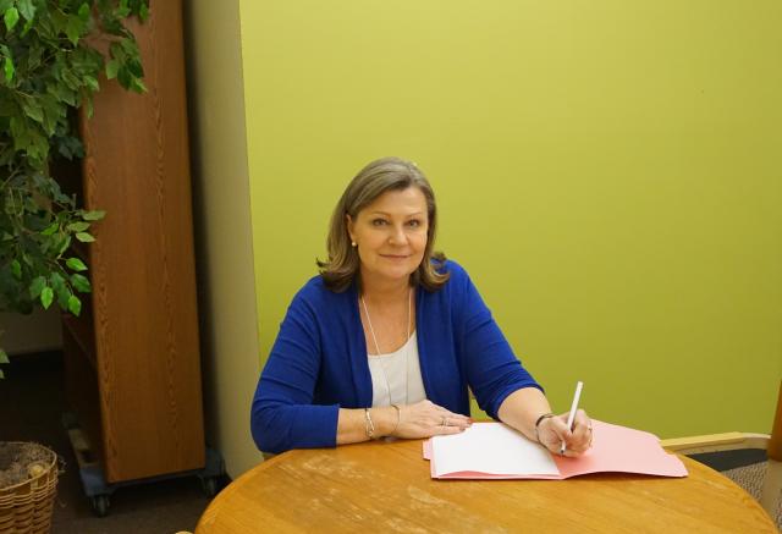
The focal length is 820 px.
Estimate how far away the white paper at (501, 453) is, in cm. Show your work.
Opposite edges: (425, 451), (548, 451)
Real size ≈ 24.5 cm
Size in pixels = 548 - 425 = 123 px
Distance = focal length * real size / size in pixels = 820 * 24.5 / 123 = 163.3 cm
